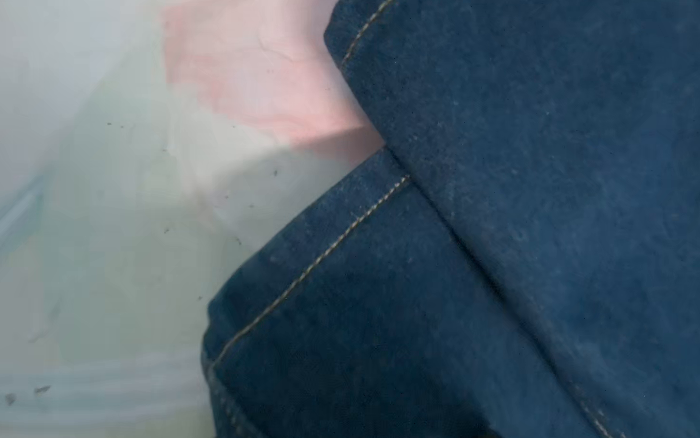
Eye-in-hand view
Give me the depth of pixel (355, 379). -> approximately 0.089 m
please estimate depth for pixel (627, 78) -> approximately 0.113 m
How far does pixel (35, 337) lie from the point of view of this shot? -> approximately 0.104 m
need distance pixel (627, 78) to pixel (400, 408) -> approximately 0.126 m
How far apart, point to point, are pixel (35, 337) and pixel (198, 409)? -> approximately 0.058 m
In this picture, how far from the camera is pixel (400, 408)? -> approximately 0.088 m
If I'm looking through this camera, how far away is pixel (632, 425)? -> approximately 0.095 m
